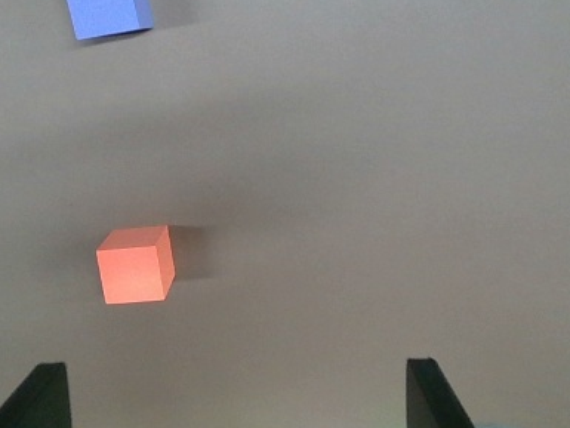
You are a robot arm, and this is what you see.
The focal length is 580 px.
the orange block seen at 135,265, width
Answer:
About 3.1 inches.
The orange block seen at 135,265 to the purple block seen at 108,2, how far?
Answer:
About 10.1 inches.
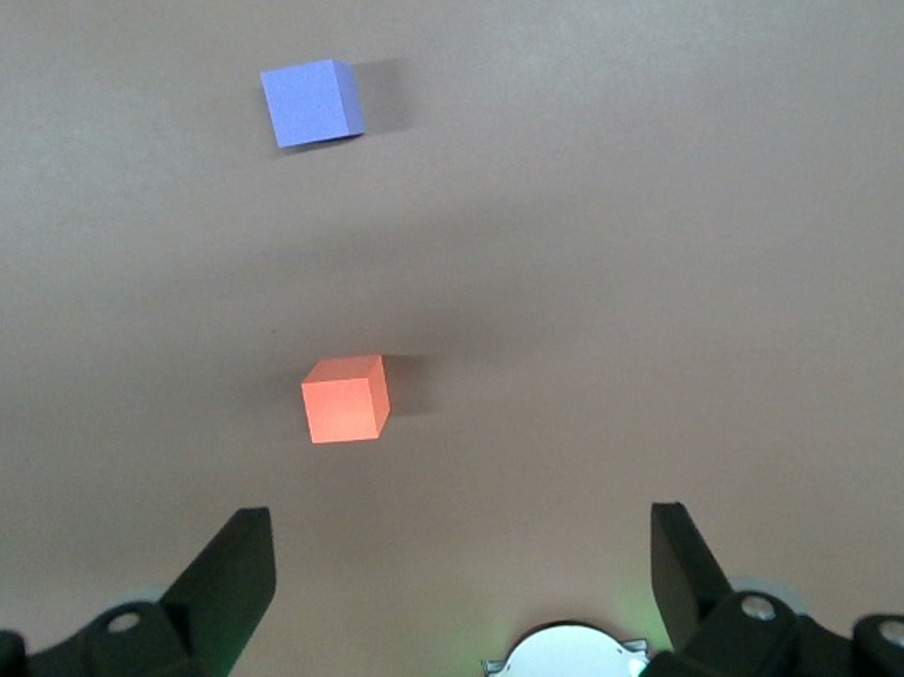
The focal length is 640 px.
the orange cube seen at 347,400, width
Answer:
About 3.1 inches.
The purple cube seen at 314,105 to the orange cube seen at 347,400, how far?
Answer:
About 10.1 inches.
